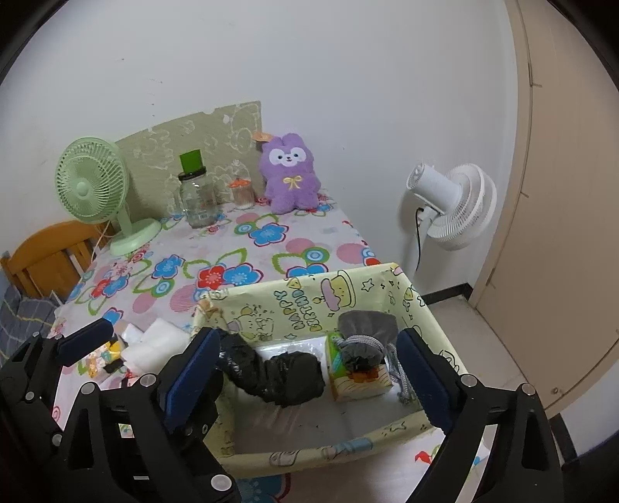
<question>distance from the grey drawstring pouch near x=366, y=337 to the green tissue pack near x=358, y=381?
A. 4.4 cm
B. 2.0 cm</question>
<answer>A. 4.4 cm</answer>
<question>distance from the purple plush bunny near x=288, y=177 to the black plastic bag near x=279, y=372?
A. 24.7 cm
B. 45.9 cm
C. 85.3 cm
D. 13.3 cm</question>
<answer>B. 45.9 cm</answer>
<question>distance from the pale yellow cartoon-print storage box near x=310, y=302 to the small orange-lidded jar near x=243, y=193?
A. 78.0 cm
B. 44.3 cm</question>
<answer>B. 44.3 cm</answer>
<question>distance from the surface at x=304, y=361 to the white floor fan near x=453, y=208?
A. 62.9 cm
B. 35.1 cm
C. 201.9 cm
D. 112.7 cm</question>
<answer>A. 62.9 cm</answer>
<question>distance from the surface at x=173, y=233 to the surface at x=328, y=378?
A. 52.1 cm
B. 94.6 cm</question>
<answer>A. 52.1 cm</answer>
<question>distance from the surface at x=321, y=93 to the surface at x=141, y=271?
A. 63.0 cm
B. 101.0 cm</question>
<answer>A. 63.0 cm</answer>
